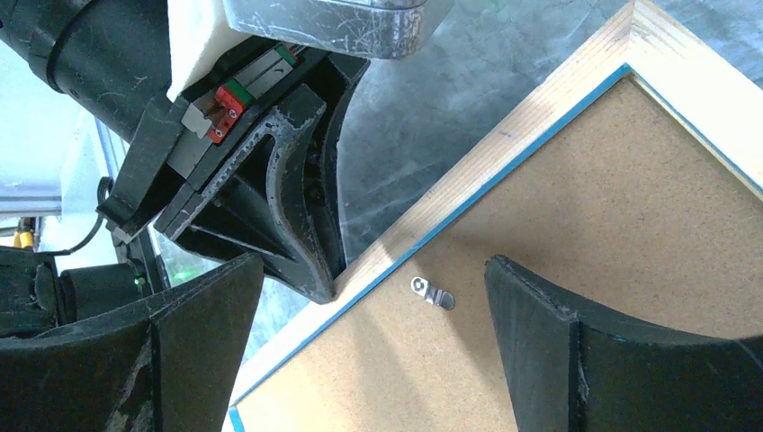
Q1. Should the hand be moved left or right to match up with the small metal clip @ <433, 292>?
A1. Right.

